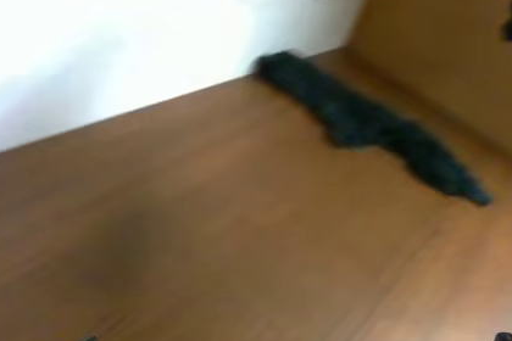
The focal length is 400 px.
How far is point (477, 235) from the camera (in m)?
0.601
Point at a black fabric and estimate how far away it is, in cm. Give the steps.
Pixel: (362, 124)
Edge pixels: (258, 66), (489, 199)
Size in pixels = √((489 − 258)² + (199 − 66)²) = 267 px
Real size ≈ 46.6 cm
Distance = focal length × real size / size in pixels = 400 × 46.6 / 267 = 69.8 cm
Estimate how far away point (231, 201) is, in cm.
47.6
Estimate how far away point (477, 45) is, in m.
0.807
